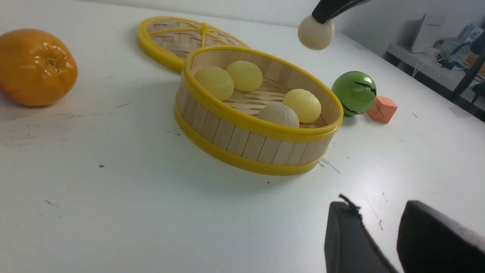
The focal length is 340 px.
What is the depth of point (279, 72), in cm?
54.8
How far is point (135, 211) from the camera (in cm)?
30.5
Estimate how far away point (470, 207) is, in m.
0.491
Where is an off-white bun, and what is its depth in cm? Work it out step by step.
Location: (315, 32)
Opposite edges: (298, 29), (333, 37)
Apparent size = sqrt((333 - 298)^2 + (37 - 29)^2) = 36 px
Actual size: about 5.1 cm
Distance = focal length * actual size / apparent size = 340 * 5.1 / 36 = 48.2 cm
